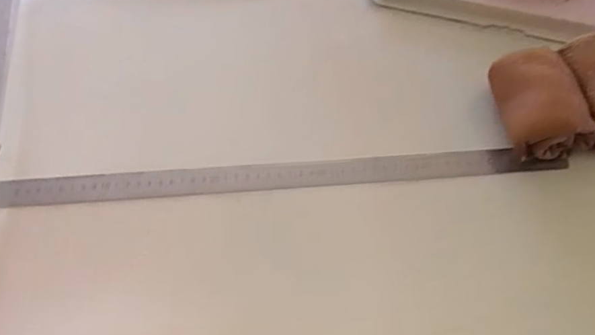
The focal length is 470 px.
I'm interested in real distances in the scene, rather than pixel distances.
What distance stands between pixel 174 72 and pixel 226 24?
0.337ft

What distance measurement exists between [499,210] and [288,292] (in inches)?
8.26

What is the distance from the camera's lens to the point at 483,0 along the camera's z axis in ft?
1.848

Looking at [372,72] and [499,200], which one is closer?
[499,200]

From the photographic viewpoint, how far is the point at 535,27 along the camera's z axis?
55.7 centimetres

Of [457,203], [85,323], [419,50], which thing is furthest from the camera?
[419,50]

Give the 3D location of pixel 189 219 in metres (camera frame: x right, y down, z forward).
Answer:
(-0.098, 0.048, 0.425)

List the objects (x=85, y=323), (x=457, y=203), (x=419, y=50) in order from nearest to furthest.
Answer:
(x=85, y=323), (x=457, y=203), (x=419, y=50)

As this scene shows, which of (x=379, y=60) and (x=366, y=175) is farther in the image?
(x=379, y=60)

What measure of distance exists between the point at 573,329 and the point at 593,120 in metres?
0.186

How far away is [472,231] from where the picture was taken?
1.440ft

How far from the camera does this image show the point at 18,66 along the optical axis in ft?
1.825

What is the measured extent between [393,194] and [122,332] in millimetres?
274

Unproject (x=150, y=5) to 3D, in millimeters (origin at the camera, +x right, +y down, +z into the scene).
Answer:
(-174, -191, 554)

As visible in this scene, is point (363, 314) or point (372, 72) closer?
point (363, 314)

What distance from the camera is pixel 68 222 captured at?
414mm

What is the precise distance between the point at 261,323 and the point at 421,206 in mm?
181

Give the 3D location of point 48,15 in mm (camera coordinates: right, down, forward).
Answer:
(-300, -183, 558)

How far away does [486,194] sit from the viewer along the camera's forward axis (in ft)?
1.474

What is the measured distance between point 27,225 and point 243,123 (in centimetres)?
31.6

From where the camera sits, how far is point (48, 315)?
39.8 centimetres

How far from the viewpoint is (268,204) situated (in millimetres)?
432

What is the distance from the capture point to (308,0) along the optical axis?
559 mm
